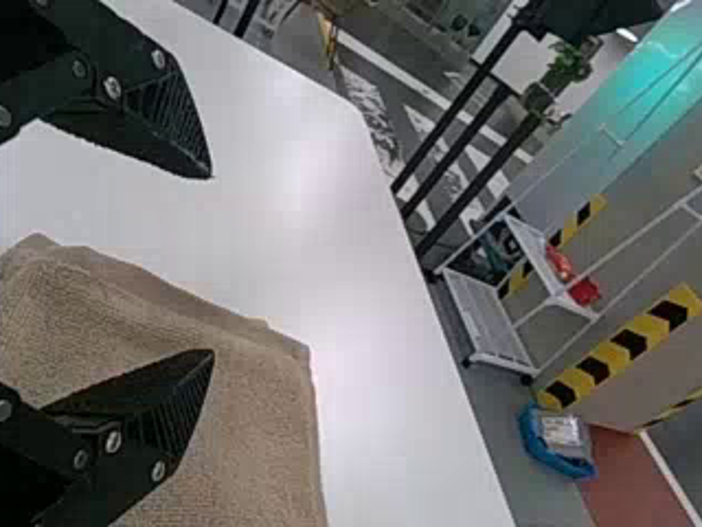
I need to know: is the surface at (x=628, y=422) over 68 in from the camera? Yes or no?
Yes.

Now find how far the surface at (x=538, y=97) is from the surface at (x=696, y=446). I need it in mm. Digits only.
4411

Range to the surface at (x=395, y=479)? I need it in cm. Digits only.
33.2

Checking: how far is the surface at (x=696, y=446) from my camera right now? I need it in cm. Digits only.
276.4

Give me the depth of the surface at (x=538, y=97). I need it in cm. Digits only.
578.1

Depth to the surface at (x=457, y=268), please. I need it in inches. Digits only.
101.2

